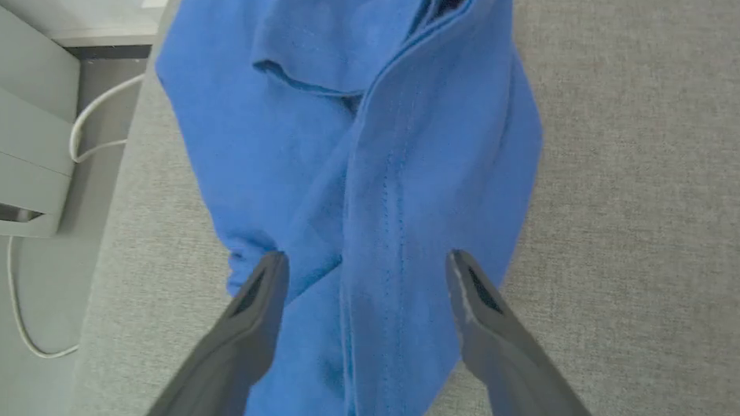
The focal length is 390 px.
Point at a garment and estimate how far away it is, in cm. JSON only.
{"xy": [341, 73], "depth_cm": 16.0}
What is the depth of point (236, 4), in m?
0.183
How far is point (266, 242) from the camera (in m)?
0.162
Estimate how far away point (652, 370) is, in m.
0.147
